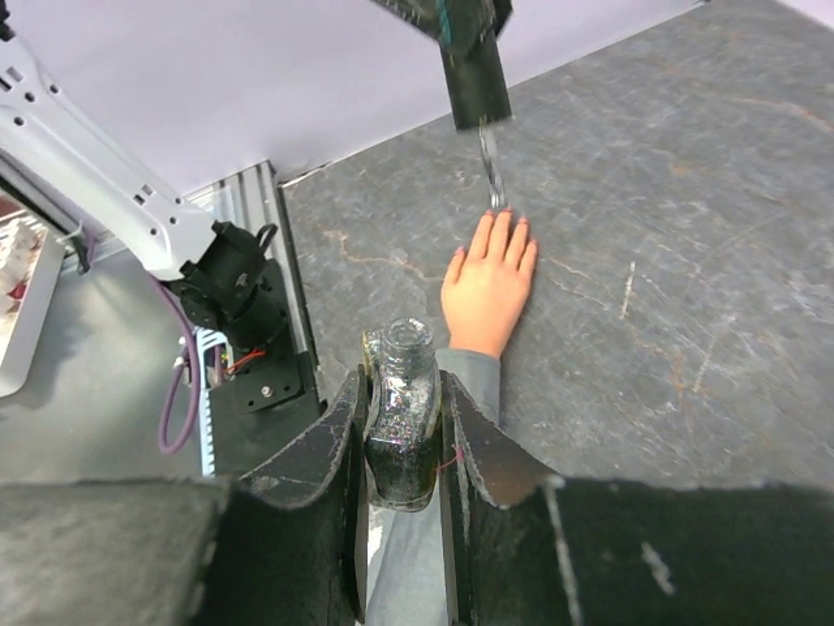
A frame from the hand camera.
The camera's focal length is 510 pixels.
Operator: What's the biggest dimension of the small bottle near (404, 416)? Give it in millimetres.
Robot: 43 millimeters
Operator: Along the viewing direction, how far away is the small bottle near (404, 416)? Give it in millimetres.
Robot: 111 millimeters
Operator: Could you tell me whether the small bottle near (404, 416) would fit into a gap 40 millimeters wide?
Robot: yep
